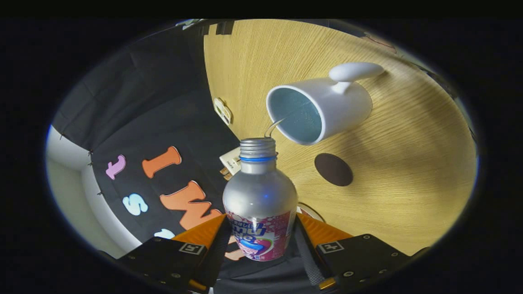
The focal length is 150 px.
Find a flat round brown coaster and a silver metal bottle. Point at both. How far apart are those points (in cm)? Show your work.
Flat round brown coaster: at (334, 169), depth ~ 22.1 cm
Silver metal bottle: at (259, 198), depth ~ 10.0 cm
Difference across the image ~ 12.7 cm
Depth difference = 22.1 - 10.0 = 12.1 cm
Straight-line distance = sqrt(difference across the image**2 + depth difference**2) = sqrt(12.7**2 + 12.1**2) = 17.5 cm
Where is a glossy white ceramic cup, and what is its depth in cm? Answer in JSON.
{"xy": [326, 108], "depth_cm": 8.2}
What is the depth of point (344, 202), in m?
0.237
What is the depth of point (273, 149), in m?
0.107
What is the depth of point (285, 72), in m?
0.176
